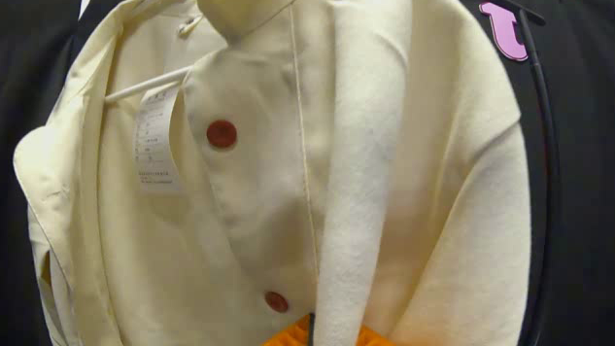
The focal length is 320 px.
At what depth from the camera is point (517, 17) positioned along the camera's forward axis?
0.313m

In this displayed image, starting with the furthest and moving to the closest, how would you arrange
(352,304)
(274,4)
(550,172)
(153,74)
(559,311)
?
(559,311) → (550,172) → (153,74) → (274,4) → (352,304)

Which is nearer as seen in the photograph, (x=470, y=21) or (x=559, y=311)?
(x=470, y=21)

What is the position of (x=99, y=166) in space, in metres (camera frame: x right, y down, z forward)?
(-0.170, -0.006, 0.213)

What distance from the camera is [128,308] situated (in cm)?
18.8

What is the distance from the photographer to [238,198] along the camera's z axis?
0.155 m

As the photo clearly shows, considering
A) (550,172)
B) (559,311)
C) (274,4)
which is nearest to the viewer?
(274,4)

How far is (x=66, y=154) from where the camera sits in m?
0.162

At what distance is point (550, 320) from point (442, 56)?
1298 millimetres

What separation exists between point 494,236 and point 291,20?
152 mm

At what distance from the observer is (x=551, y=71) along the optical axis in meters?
0.820

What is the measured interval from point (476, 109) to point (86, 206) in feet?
0.835

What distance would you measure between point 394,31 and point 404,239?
0.355 feet

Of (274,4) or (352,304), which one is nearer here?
(352,304)

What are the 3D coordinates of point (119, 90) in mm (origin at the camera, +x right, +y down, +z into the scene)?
(-162, -79, 222)

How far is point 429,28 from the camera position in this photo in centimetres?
12.8

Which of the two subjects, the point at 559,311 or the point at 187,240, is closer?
the point at 187,240

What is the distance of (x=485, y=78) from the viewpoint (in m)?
0.116

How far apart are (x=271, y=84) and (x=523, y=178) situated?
5.08 inches

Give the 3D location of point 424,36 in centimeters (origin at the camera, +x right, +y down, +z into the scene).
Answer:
(5.6, -7.5, 13.0)

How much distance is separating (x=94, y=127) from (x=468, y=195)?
260 mm

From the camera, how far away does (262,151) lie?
14.7cm

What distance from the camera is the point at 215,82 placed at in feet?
0.511
